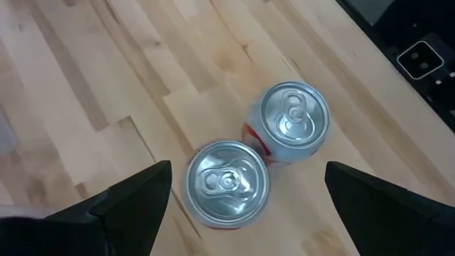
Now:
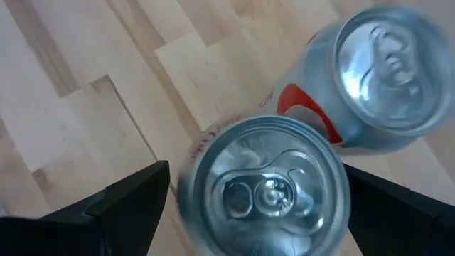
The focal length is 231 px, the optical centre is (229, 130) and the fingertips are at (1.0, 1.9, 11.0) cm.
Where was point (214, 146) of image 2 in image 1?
[199, 157]
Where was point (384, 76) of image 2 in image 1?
[290, 118]
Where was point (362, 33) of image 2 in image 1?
[277, 95]
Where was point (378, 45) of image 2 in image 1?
[285, 101]
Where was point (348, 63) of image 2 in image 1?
[269, 112]
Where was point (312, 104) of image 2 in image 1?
[254, 134]
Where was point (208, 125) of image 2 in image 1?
[197, 146]
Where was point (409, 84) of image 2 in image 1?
[304, 121]
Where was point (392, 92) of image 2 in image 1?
[295, 126]
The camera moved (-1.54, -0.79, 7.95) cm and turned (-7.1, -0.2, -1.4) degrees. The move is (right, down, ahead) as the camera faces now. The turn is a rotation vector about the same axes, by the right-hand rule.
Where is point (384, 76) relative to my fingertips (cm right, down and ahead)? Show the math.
Same point in image 1: (290, 118)
Lens distortion: small
Without the rotation = (290, 118) rotated by (7.1, 0.2, 1.4) degrees = (292, 90)
Disparity in x = 292 - 384 = -92 px
Pixels from centre = 292 - 229 = 63 px
Depth = (focal length * move right - pixels from centre * move ahead) / disparity = (231 * (-1.54) - 63 * 7.95) / (-92) = (-355.74 - 500.85) / (-92) = -856.59 / (-92) = 9.3 cm
Right of the camera = (x - centre x) * depth / focal length = (384 - 229) * 9.3 / 231 = 6.2 cm
Down from the camera = (y - centre y) * depth / focal length = (76 - 130) * 9.3 / 231 = -2.2 cm
Offset = (right, down, depth) - fingertips = (6.2, -2.2, 9.3) - (1.0, 1.9, 11.0) = (5.2, -4.1, -1.7) cm
If I closed now, would that point be between the fingertips? no
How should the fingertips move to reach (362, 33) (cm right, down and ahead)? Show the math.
Same point in image 1: (277, 95)
Lens distortion: small
Without the rotation = (277, 95) rotated by (7.1, 0.2, 1.4) degrees = (280, 66)
Disparity in x = 280 - 362 = -82 px
Pixels from centre = 280 - 229 = 51 px
Depth = (focal length * move right - pixels from centre * move ahead) / disparity = (231 * (-1.54) - 51 * 7.95) / (-82) = (-355.74 - 405.45) / (-82) = -761.19 / (-82) = 9.3 cm
Right of the camera = (x - centre x) * depth / focal length = (362 - 229) * 9.3 / 231 = 5.4 cm
Down from the camera = (y - centre y) * depth / focal length = (33 - 130) * 9.3 / 231 = -3.9 cm
Offset = (right, down, depth) - fingertips = (5.4, -3.9, 9.3) - (1.0, 1.9, 11.0) = (4.4, -5.8, -1.7) cm
If I closed now, would that point be between the fingertips? no
